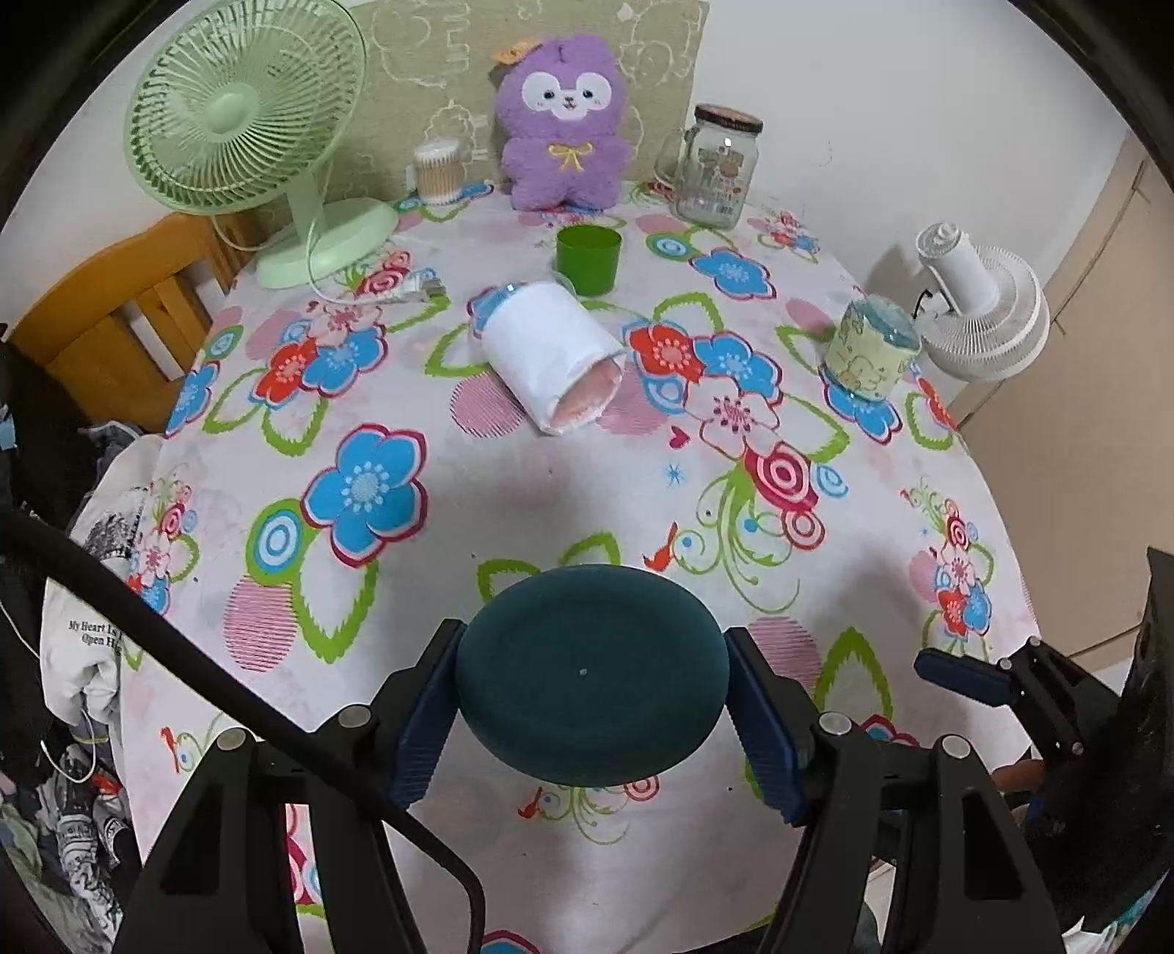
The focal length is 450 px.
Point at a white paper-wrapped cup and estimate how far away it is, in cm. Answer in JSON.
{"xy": [544, 343], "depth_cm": 22.6}
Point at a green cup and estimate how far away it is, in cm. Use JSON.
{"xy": [588, 249], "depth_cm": 29.8}
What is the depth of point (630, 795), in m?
0.183
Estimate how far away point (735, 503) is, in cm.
25.9
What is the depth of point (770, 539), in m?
0.249
